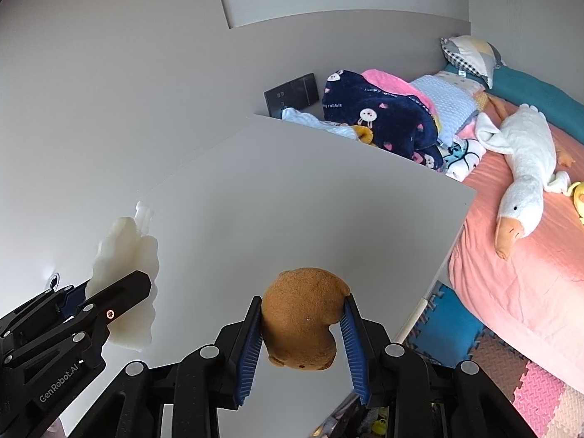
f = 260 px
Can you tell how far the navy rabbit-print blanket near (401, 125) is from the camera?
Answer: 47.5 centimetres.
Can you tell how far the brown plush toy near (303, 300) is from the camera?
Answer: 9.9 centimetres.
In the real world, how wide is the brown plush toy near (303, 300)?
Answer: 2.9 centimetres.
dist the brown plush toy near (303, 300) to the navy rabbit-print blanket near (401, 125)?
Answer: 50.5 centimetres.
